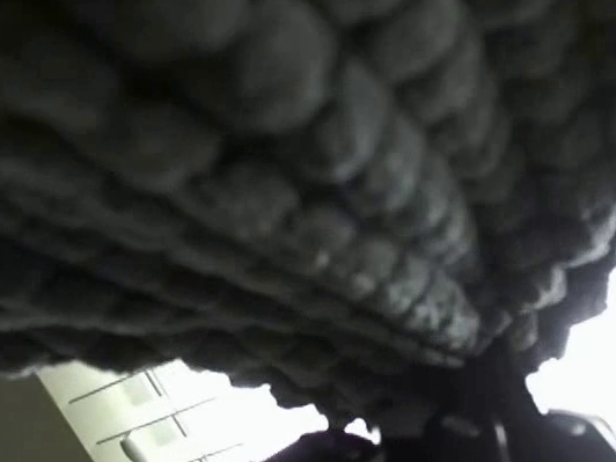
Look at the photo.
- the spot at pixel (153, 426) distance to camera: 0.690m.
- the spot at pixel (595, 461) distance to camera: 0.116m.
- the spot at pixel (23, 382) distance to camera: 0.716m.
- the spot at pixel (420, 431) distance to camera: 0.137m.
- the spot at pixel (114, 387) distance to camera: 0.688m.
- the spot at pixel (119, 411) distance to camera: 0.696m.
